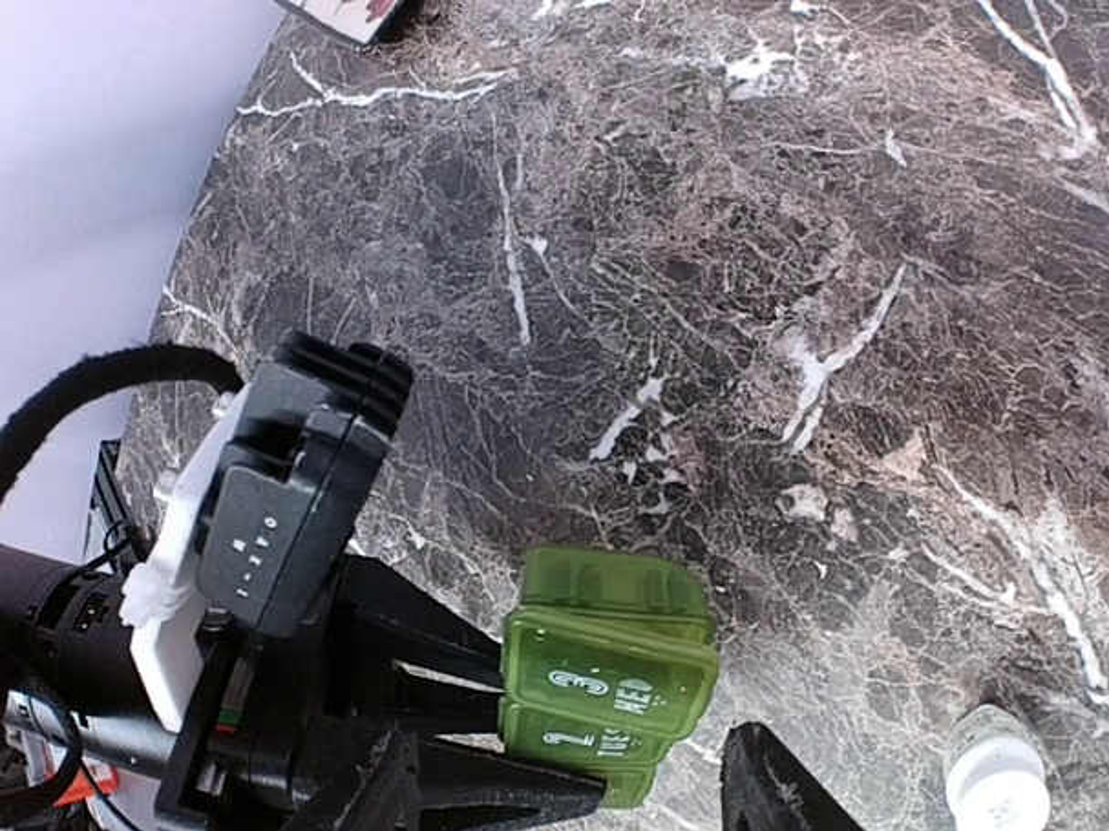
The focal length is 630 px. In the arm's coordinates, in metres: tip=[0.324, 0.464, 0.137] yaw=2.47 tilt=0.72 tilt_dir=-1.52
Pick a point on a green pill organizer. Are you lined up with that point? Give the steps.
Green pill organizer: pixel (611, 662)
Spot straight below the gripper: (640, 706)
Error right in the picture ≈ -0.002 m
Error up in the picture ≈ 0.011 m
Picture right, in the arm's axes = (cos(yaw), sin(yaw)) = (cos(2.47), sin(2.47)) = (-0.783, 0.622)
Picture up, in the arm's axes = (-sin(yaw), cos(yaw)) = (-0.622, -0.783)
Move = error right × picture right + error up × picture up = -0.002 × (-0.783, 0.622) + 0.011 × (-0.622, -0.783) = (-0.005, -0.010) m
Target = tip + move = (0.324, 0.464) + (-0.005, -0.010) = (0.319, 0.454) m
Length of the move = √((-0.005)² + (-0.010)²) = 0.011 m
Lined up (within 0.02 m)? 0.011 < 0.02, so yes
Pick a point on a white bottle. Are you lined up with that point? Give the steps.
White bottle: pixel (996, 789)
Spot straight below the gripper: (640, 706)
Error right in the picture ≈ 0.080 m
Error up in the picture ≈ -0.035 m
Picture right, in the arm's axes = (cos(yaw), sin(yaw)) = (cos(2.47), sin(2.47)) = (-0.783, 0.622)
Picture up, in the arm's axes = (-sin(yaw), cos(yaw)) = (-0.622, -0.783)
Move = error right × picture right + error up × picture up = 0.080 × (-0.783, 0.622) + (-0.035) × (-0.622, -0.783) = (-0.041, 0.077) m
Target = tip + move = (0.324, 0.464) + (-0.041, 0.077) = (0.283, 0.541) m
Length of the move = √((-0.041)² + 0.077²) = 0.087 m
Lined up (within 0.02 m)? 0.087 ≥ 0.02, so no
